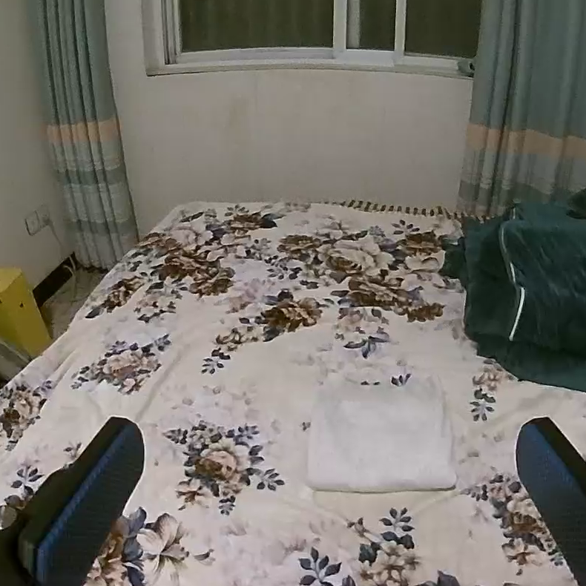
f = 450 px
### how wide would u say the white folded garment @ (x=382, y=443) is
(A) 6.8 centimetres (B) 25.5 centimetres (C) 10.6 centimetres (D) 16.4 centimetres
B

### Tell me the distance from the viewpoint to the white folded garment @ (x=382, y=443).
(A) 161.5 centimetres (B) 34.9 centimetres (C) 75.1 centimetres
C

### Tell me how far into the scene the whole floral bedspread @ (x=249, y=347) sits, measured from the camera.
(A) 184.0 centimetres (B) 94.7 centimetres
B

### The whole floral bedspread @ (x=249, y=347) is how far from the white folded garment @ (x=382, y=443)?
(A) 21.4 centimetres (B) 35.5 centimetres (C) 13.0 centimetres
B

